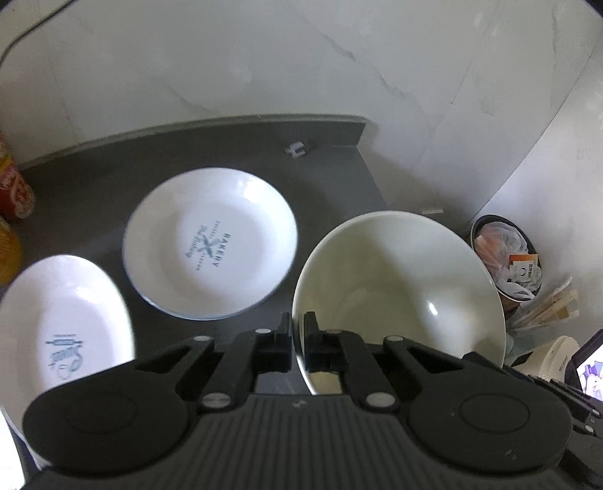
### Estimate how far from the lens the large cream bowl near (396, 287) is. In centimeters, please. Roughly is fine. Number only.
21

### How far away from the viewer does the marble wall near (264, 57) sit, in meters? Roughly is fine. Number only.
0.26

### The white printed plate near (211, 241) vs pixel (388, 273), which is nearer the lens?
pixel (388, 273)

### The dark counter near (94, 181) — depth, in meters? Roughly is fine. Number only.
0.30

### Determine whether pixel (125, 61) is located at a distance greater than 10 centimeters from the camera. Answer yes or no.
Yes.

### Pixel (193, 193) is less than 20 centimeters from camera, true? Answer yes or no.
No.

